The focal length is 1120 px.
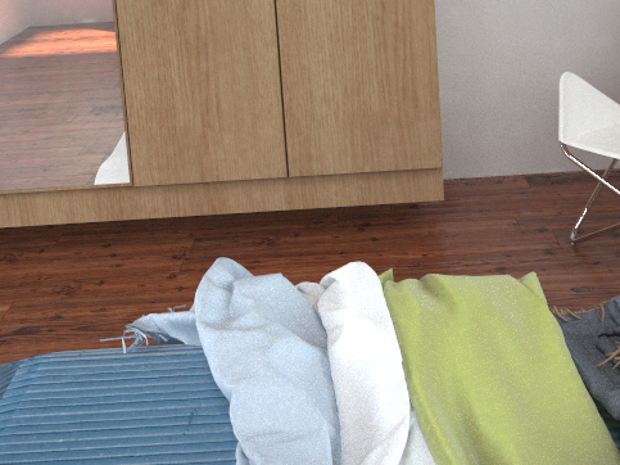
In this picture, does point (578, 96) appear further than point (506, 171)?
No

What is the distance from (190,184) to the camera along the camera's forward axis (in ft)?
10.7

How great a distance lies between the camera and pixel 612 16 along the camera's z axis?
361cm

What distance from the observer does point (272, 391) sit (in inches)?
67.8

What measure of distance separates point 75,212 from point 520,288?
5.49ft

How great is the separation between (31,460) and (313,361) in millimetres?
442

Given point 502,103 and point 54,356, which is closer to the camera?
point 54,356

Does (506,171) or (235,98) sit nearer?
(235,98)

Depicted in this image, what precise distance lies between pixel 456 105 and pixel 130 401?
2.11m

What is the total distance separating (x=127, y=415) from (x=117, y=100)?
1.48m

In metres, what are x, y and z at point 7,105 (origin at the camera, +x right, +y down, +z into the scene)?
(-0.85, -0.36, 3.17)

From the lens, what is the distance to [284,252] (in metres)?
3.30

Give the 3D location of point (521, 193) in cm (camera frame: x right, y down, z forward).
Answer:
(68, -13, 362)

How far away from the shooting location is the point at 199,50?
309 centimetres

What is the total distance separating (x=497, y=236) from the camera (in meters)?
3.28

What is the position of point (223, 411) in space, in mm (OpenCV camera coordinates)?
(-133, 271, 1834)

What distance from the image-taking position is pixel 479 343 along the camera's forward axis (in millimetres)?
1783

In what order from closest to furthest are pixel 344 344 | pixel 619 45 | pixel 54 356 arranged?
pixel 344 344 < pixel 54 356 < pixel 619 45

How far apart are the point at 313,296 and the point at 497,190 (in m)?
1.67

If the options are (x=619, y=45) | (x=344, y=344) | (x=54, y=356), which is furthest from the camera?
(x=619, y=45)

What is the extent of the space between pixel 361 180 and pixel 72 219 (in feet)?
2.75

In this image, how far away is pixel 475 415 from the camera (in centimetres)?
161

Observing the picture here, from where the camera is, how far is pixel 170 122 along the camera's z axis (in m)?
3.16
